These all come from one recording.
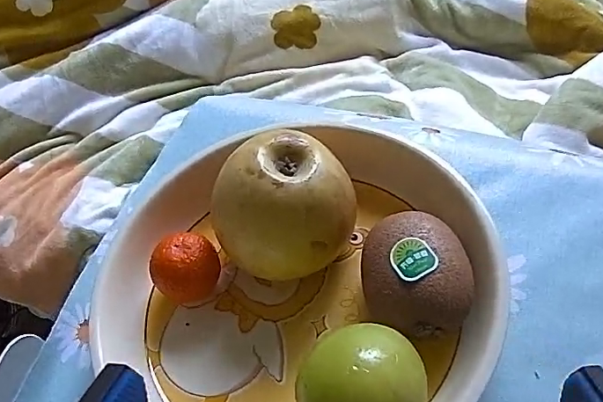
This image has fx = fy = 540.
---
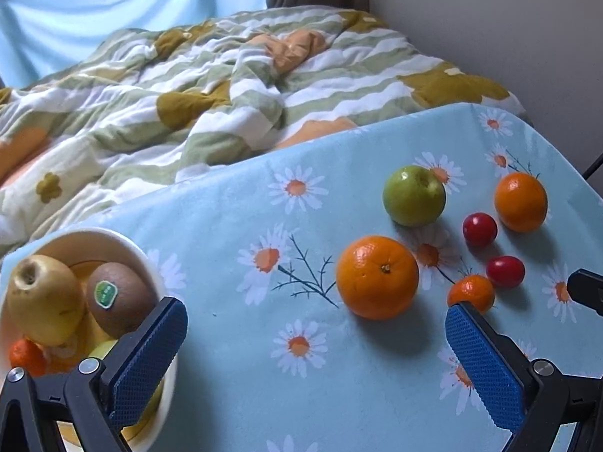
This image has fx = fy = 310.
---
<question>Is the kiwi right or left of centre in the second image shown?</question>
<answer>Left</answer>
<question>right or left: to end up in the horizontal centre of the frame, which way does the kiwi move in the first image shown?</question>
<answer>Left</answer>
